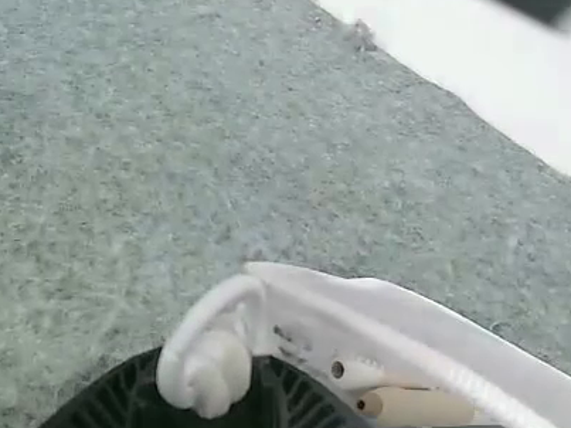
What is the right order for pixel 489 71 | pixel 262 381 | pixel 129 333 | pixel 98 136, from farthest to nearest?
1. pixel 489 71
2. pixel 98 136
3. pixel 129 333
4. pixel 262 381

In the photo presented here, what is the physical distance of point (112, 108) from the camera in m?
0.38

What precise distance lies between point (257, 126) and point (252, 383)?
289mm

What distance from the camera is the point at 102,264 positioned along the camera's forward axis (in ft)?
0.94

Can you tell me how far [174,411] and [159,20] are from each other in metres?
0.40

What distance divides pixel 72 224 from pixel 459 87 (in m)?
0.32

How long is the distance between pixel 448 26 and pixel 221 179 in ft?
0.78

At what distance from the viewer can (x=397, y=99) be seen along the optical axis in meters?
0.46

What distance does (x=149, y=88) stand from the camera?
0.40m

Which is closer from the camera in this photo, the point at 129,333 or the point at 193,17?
the point at 129,333

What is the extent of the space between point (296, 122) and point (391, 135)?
6.4 centimetres

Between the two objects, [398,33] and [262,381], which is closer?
[262,381]

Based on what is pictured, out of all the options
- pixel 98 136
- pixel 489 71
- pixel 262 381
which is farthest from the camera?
pixel 489 71

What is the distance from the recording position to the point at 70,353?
0.824ft

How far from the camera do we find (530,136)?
1.509 feet

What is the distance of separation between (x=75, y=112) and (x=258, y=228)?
131 mm

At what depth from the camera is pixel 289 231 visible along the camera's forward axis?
333 millimetres

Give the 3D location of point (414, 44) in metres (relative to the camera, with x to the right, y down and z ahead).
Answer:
(0.101, -0.132, 0.511)

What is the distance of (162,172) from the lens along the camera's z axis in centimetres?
34.3

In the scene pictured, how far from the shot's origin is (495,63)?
0.47m

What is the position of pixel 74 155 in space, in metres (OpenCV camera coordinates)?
(-0.113, -0.031, 0.338)

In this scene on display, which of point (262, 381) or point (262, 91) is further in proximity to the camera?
point (262, 91)

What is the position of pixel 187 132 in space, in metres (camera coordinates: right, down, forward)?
(-0.058, -0.048, 0.375)
